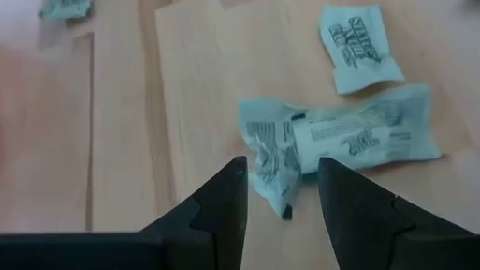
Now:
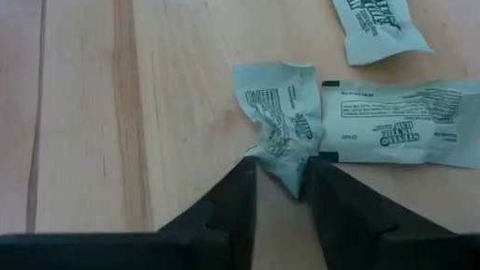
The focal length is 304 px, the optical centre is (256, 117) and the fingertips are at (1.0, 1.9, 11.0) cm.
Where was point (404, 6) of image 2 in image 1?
[384, 39]
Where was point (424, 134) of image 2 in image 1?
[382, 138]
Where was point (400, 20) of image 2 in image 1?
[380, 52]
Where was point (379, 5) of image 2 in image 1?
[361, 40]
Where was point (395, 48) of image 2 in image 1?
[373, 78]
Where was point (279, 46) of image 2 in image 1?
[279, 81]
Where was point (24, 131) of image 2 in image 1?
[80, 160]
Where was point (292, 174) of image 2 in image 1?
[278, 198]
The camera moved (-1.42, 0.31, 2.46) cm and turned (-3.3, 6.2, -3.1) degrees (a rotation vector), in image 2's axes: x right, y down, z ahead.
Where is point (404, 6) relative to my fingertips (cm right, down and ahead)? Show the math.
In image 1: (384, 39)
Lens distortion: small
Without the rotation = (384, 39) rotated by (3.3, -6.2, 3.1) degrees = (353, 30)
Shift in x = 353 - 404 = -51 px
Pixels from centre = 353 - 256 = 97 px
Depth = (focal length * move right - pixels from centre * move ahead) / shift = (304 * (-1.42) - 97 * 2.46) / (-51) = (-431.68 - 238.62) / (-51) = -670.3 / (-51) = 13.1 cm
Right of the camera = (x - centre x) * depth / focal length = (404 - 256) * 13.1 / 304 = 6.4 cm
Down from the camera = (y - centre y) * depth / focal length = (6 - 117) * 13.1 / 304 = -4.8 cm
Offset = (right, down, depth) - fingertips = (6.4, -4.8, 13.1) - (1.0, 1.9, 11.0) = (5.4, -6.7, 2.1) cm
Would the fingertips close on that exact spot? no
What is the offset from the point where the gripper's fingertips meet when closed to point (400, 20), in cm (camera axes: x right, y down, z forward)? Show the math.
In image 1: (380, 52)
Lens distortion: small
Without the rotation = (380, 52) rotated by (3.3, -6.2, 3.1) degrees = (348, 42)
Shift in x = 348 - 400 = -52 px
Pixels from centre = 348 - 256 = 92 px
Depth = (focal length * move right - pixels from centre * move ahead) / shift = (304 * (-1.42) - 92 * 2.46) / (-52) = (-431.68 - 226.32) / (-52) = -658 / (-52) = 12.7 cm
Right of the camera = (x - centre x) * depth / focal length = (400 - 256) * 12.7 / 304 = 6.0 cm
Down from the camera = (y - centre y) * depth / focal length = (20 - 117) * 12.7 / 304 = -4.1 cm
Offset = (right, down, depth) - fingertips = (6.0, -4.1, 12.7) - (1.0, 1.9, 11.0) = (5.0, -6.0, 1.7) cm
Would the fingertips close on that exact spot? no
